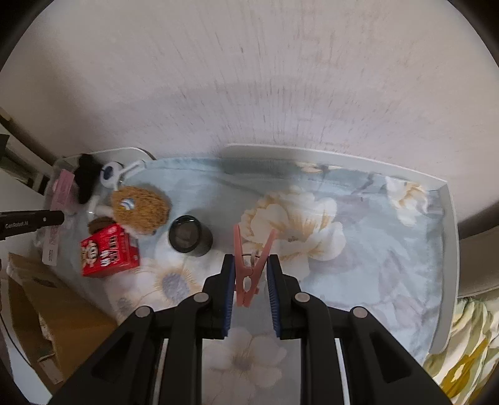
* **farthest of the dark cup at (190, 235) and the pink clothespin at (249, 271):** dark cup
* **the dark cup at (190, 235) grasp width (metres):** 0.05
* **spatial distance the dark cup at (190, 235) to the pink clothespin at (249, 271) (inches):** 3
